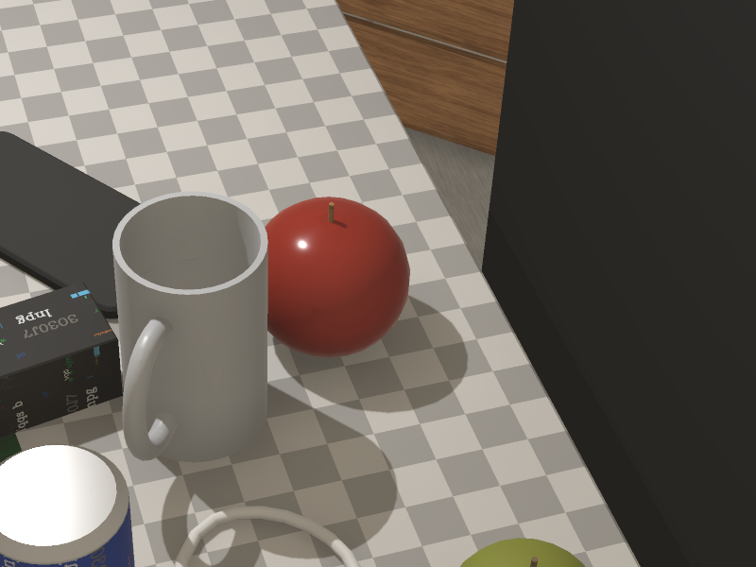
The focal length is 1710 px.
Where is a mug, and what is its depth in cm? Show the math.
Location: (192, 326)
Edges: (190, 192), (190, 461)
Apparent size = 461 − 192 = 269 px
Physical size ≈ 12.3 cm
Distance = focal length × physical size / apparent size = 1710 × 12.3 / 269 = 78.2 cm
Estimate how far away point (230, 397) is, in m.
0.76
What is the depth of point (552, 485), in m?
0.78
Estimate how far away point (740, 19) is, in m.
0.94
